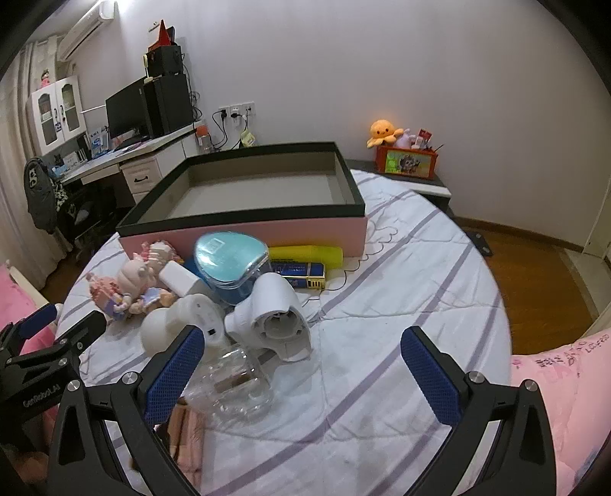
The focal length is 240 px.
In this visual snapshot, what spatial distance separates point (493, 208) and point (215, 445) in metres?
1.94

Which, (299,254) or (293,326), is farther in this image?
(299,254)

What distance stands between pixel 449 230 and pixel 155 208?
0.41 metres

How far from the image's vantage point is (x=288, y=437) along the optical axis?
0.12 meters

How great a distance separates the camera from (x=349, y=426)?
11.8 centimetres

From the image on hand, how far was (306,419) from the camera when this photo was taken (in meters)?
0.12

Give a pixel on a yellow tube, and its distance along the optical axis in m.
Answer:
[306,252], 0.216 m

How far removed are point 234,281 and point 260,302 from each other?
0.102 feet

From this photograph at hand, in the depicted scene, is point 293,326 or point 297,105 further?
point 297,105

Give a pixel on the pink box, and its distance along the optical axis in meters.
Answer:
(244, 191), 0.353 meters

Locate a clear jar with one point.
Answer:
[237, 382]

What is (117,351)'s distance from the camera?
156 millimetres

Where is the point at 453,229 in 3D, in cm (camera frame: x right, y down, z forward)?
(20.0, -4.2, 26.2)

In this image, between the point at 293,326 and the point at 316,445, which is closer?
the point at 316,445

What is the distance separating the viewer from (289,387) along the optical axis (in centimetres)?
14.3

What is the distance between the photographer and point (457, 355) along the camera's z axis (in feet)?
0.47

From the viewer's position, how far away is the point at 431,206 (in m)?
0.30

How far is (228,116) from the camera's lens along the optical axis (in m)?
1.21

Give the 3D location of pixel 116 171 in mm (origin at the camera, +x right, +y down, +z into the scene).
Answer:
(-1058, -516, 971)

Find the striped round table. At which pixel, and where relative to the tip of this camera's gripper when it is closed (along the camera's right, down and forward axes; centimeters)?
[401, 305], offset (8.4, 0.1, 5.5)

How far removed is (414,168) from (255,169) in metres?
1.01
